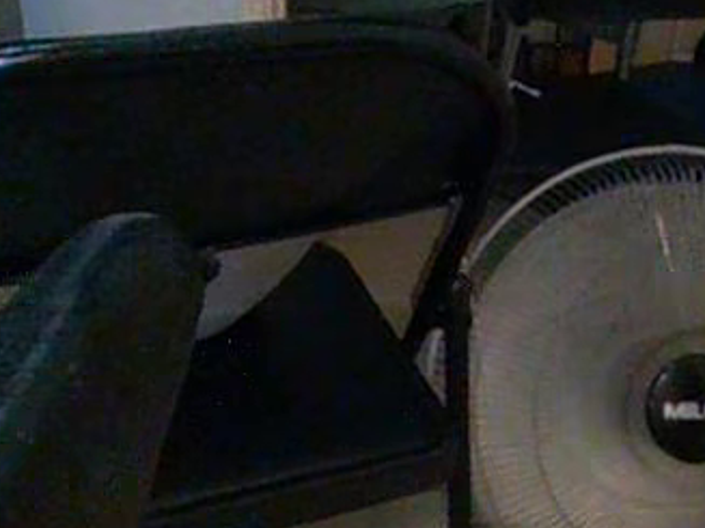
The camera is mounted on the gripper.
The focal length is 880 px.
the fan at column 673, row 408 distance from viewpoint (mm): 707
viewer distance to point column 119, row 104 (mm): 455
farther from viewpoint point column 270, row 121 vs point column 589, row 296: point column 589, row 296
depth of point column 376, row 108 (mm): 511
